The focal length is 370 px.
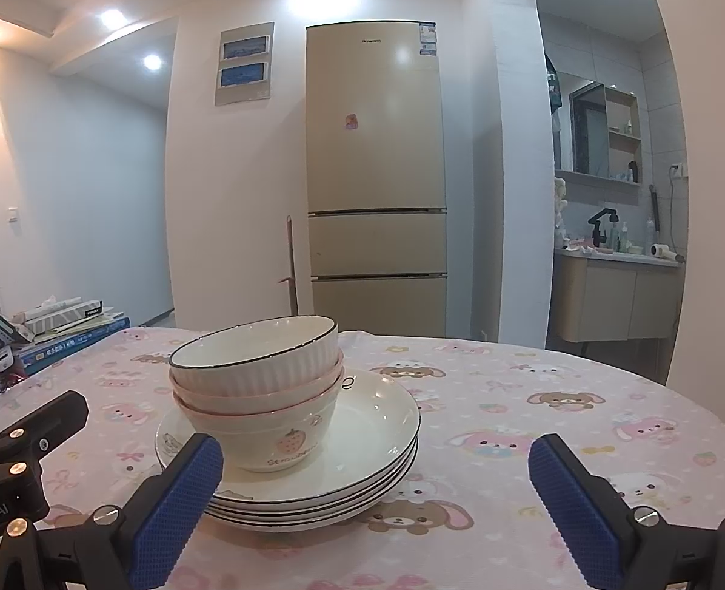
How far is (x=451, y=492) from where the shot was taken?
239 mm

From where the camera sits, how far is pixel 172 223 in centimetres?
189.0

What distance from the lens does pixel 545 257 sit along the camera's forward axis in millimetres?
1432

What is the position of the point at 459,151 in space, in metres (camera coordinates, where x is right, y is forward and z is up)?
(0.488, 1.778, 0.747)

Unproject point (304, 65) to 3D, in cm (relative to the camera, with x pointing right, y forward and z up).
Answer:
(-31.9, 170.5, 123.4)

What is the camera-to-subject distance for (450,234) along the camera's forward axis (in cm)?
186.4

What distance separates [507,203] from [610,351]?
51.05 inches

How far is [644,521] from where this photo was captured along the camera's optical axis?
4.6 centimetres

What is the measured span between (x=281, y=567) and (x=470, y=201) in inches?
74.05

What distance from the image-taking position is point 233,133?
178.5 cm

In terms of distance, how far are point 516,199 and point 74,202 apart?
315.1 cm

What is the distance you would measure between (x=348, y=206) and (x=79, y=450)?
1.215 metres

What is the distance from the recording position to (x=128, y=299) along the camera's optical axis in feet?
10.169

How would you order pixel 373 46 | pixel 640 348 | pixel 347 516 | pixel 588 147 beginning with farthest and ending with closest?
pixel 640 348, pixel 588 147, pixel 373 46, pixel 347 516

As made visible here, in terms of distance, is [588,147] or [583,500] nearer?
[583,500]

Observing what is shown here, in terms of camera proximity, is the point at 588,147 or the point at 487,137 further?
the point at 588,147

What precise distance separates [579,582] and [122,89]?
4.098m

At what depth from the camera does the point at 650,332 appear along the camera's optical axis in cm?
148.2

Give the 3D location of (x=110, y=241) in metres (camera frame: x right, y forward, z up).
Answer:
(-2.304, 2.816, 0.541)

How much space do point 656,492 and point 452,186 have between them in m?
1.788

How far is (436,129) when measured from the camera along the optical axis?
1296 millimetres

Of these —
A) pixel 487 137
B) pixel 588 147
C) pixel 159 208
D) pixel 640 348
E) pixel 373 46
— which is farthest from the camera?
pixel 159 208

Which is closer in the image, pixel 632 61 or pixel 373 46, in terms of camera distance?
pixel 373 46
